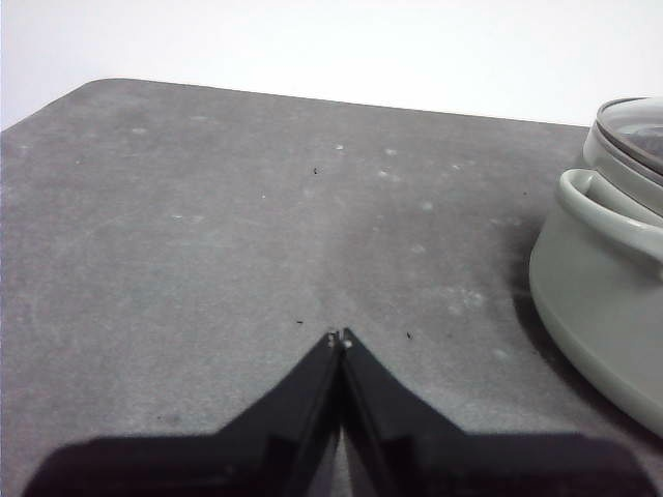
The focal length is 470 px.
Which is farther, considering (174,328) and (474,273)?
(474,273)

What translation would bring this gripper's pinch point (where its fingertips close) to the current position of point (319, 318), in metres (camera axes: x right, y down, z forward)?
(-0.013, 0.020, 0.186)

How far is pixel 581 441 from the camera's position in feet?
0.18

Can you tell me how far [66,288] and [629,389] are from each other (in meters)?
0.34

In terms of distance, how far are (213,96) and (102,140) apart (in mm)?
224

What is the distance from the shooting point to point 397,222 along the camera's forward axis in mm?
442

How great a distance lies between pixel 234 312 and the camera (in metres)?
0.31

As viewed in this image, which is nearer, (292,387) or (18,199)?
(292,387)

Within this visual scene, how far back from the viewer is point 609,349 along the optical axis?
25.0 cm

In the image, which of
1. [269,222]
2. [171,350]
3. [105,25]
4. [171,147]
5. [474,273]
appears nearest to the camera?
[171,350]

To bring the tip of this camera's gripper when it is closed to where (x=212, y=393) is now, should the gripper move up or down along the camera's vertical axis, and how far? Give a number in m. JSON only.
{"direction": "down", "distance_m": 0.053}

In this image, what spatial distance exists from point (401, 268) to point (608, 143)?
17.0cm

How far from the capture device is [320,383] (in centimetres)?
9.7

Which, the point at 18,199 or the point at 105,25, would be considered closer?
the point at 18,199

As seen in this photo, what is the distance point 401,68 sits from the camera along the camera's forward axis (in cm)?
72.6

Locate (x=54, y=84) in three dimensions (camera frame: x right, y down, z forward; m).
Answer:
(-0.431, -0.250, 0.714)

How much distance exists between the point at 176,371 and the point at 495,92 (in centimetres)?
67.1

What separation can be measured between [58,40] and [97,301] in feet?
1.85

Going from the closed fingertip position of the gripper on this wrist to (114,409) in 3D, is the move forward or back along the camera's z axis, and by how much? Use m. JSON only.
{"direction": "forward", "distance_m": 0.112}

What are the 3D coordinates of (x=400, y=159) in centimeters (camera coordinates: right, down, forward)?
(7.4, -10.9, 57.4)

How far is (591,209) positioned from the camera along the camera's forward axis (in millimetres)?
219

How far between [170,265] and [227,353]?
0.10 meters

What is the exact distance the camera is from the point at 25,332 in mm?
280

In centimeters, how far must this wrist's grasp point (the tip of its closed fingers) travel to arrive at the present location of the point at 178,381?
16.5

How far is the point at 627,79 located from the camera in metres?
0.74

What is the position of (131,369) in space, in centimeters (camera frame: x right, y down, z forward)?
(-11.7, 6.8, 26.6)

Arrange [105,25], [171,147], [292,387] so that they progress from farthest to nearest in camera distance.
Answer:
1. [105,25]
2. [171,147]
3. [292,387]
